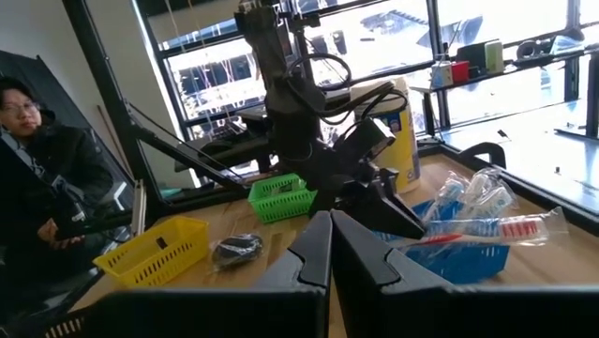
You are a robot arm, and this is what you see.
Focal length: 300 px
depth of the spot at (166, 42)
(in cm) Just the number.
324.0
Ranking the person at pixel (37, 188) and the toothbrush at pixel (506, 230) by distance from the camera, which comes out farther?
person
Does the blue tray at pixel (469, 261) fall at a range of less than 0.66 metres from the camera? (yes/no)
Yes
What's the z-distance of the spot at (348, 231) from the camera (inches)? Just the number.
3.3
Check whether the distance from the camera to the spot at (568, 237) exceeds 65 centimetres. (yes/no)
No
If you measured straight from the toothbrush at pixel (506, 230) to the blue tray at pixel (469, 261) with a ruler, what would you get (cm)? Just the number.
4.8
